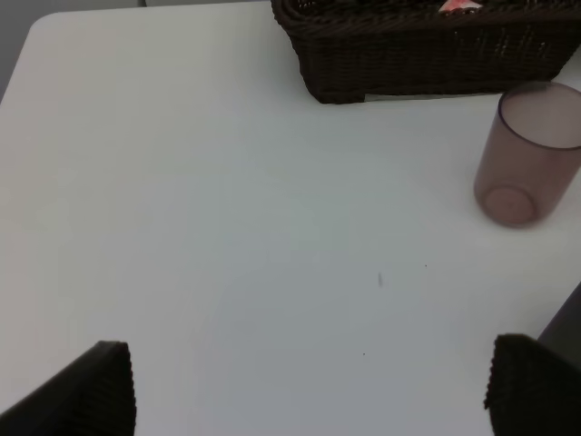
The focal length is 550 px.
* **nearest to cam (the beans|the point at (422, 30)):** Not in frame
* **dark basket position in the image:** (427, 64)
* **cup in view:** Yes
